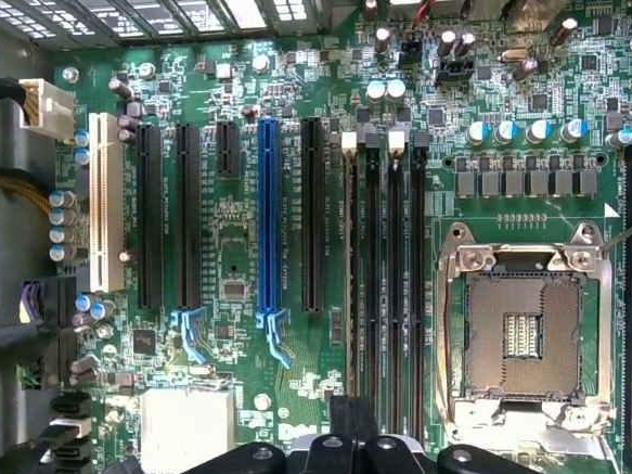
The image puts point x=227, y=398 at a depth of 20 cm.
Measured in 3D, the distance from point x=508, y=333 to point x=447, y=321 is 3 cm.
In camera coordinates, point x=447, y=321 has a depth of 20 cm.
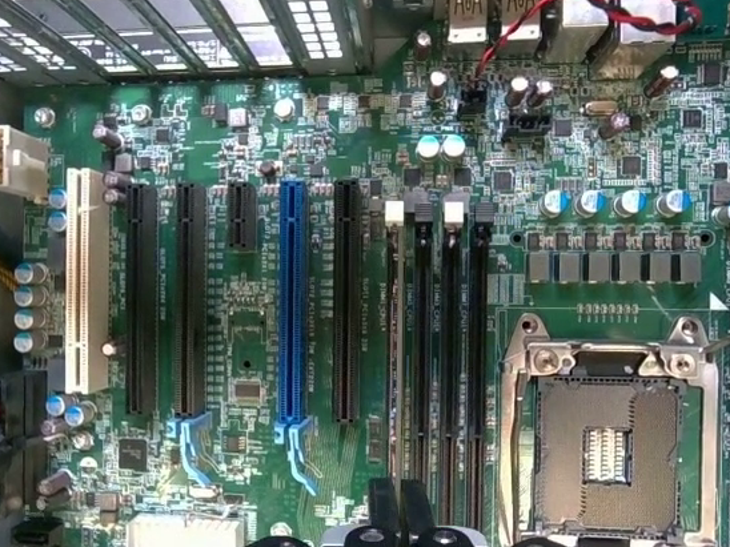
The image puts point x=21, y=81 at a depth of 21 cm.
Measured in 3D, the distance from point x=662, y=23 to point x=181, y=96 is 17 cm.
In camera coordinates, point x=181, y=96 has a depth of 21 cm.
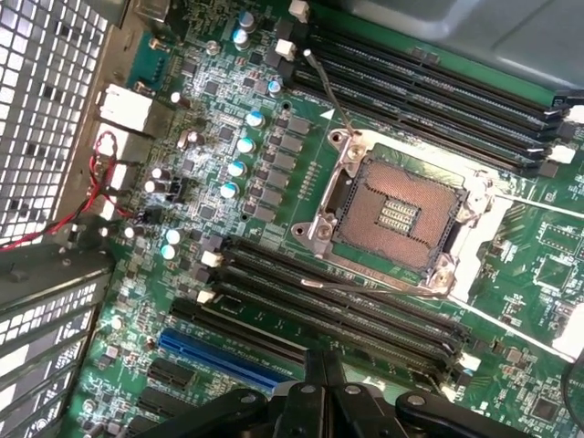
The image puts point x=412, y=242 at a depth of 20 cm.
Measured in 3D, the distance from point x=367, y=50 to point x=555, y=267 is 16 cm.
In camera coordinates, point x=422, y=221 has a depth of 20 cm.
